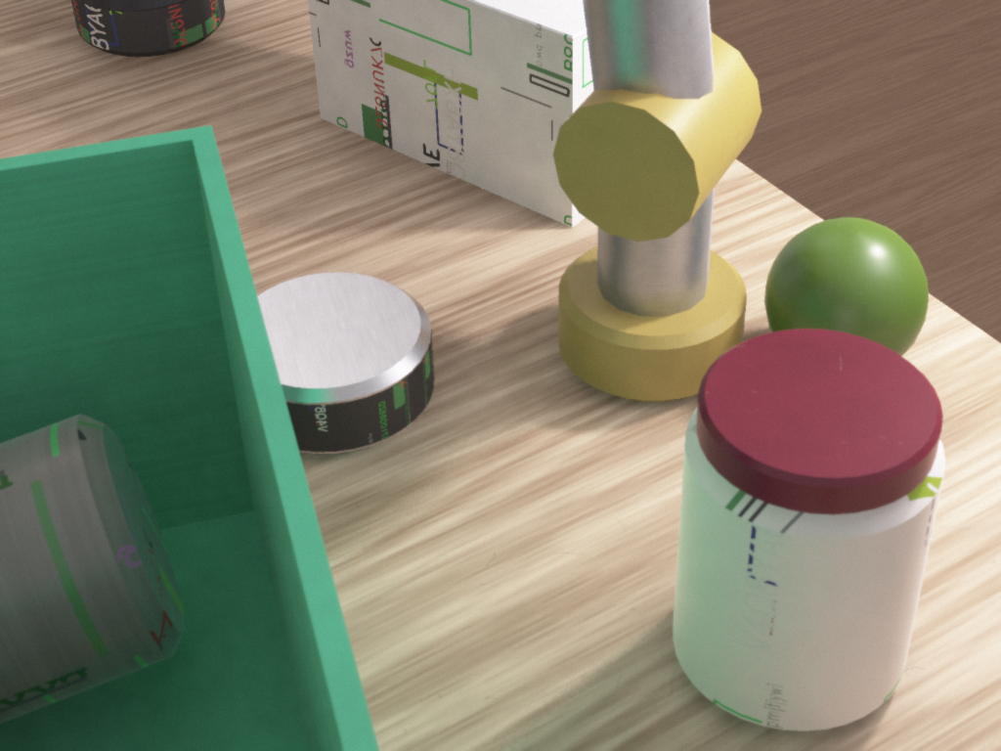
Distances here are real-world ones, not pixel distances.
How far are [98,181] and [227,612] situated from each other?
0.166 metres

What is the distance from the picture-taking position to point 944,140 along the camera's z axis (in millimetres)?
2579

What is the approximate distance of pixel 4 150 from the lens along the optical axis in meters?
0.852

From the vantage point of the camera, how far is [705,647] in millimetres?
545

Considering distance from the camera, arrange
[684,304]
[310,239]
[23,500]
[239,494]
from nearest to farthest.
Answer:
[23,500]
[239,494]
[684,304]
[310,239]

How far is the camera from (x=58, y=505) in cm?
49.3

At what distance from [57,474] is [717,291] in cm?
29.9

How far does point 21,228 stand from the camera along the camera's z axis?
1.752 feet

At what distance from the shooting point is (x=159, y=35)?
36.00 inches

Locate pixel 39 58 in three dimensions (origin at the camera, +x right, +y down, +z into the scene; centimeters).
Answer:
(-26.0, -17.9, 92.7)

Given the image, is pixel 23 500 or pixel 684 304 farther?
pixel 684 304

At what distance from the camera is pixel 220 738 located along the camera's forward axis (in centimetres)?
55.3

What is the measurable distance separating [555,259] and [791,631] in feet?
0.955

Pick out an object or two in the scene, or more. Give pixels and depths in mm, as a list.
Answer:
- can [349,359]: 657 mm

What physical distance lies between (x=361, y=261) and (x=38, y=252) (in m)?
0.243

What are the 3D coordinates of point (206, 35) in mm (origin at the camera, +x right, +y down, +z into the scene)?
(-167, -193, 933)

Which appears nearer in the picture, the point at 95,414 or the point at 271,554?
the point at 271,554

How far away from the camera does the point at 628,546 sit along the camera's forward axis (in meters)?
0.622
